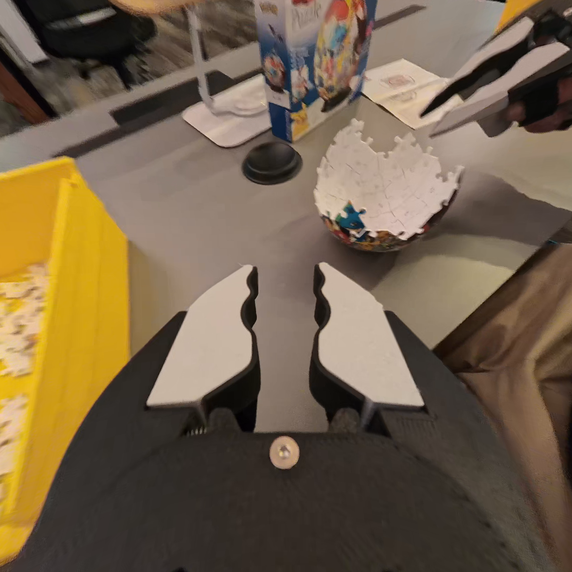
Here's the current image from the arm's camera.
please estimate depth for point [32, 51]
Report lengths in metres. Round it. 2.49 meters
please estimate depth for point [562, 51]
Report lengths in metres. Round it. 0.20 meters
please estimate depth for point [112, 213]
Report lengths in metres. Round it. 0.35 meters
please estimate depth for point [426, 260]
Report lengths in metres. Round it. 0.27 meters
please estimate depth for point [128, 148]
Report lengths in metres. Round it. 0.42 meters
please estimate depth for point [24, 242]
Report lengths in metres. Round it. 0.28 meters
Please report the distance between the lens and point [201, 368]. Report lengths in metres. Round it. 0.07 meters
